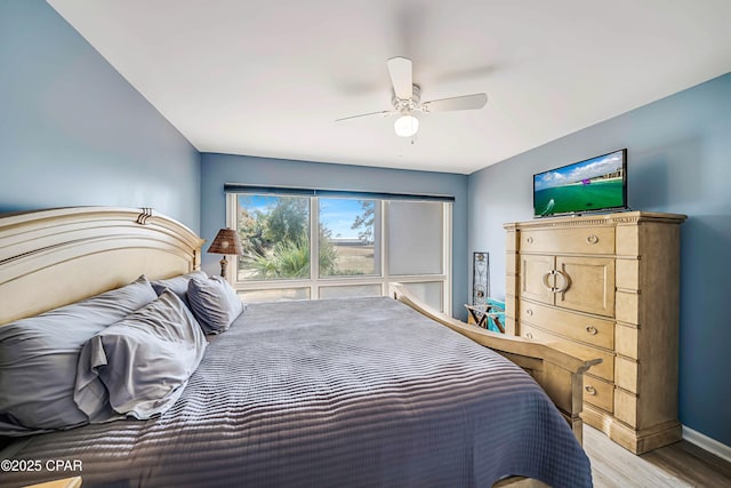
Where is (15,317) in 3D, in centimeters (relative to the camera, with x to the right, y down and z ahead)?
(-126, 26, 101)

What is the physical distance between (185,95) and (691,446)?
167 inches

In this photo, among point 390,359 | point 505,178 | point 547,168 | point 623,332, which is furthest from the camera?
point 505,178

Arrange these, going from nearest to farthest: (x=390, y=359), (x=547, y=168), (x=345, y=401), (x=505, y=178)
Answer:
1. (x=345, y=401)
2. (x=390, y=359)
3. (x=547, y=168)
4. (x=505, y=178)

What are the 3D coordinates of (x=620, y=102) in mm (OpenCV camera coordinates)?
(1946, -1079, 2146)

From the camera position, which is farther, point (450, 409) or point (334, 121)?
point (334, 121)

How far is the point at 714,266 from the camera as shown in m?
1.84

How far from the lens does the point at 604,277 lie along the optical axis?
6.56 feet

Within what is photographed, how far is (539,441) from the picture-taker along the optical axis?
1107 mm

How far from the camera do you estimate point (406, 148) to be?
3162mm

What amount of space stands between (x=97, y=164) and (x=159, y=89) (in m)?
0.73

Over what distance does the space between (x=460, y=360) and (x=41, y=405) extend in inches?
56.4

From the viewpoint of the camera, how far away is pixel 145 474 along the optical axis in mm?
727

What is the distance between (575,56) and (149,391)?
257cm

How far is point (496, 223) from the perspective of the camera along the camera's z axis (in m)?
3.79

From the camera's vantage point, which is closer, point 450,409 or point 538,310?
point 450,409

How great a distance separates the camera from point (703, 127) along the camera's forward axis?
74.4 inches

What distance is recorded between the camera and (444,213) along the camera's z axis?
4379 mm

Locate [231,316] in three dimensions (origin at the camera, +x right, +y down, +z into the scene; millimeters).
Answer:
(-892, 478, 1871)

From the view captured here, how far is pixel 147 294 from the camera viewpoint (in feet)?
5.00

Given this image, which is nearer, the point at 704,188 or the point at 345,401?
the point at 345,401

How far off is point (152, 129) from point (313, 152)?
153 centimetres

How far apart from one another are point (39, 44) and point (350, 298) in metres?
2.35
